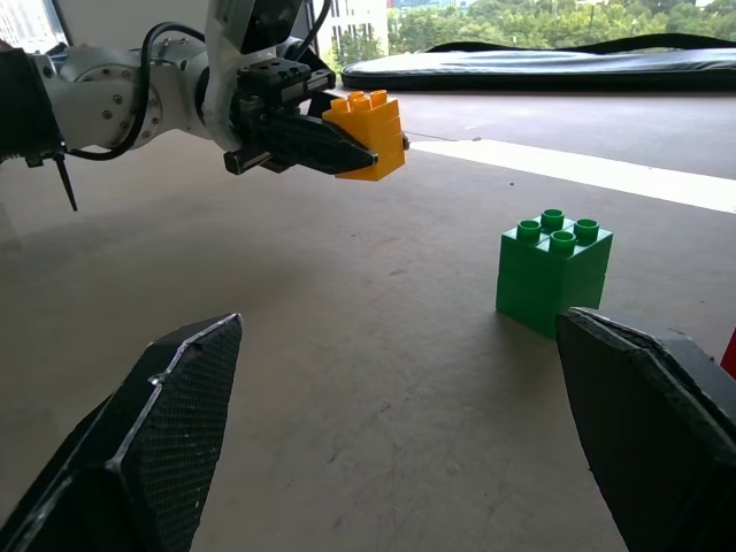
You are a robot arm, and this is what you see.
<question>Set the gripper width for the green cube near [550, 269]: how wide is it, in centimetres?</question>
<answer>My estimate is 4cm.</answer>
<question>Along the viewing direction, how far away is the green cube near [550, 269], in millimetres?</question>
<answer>About 180mm from the camera.</answer>
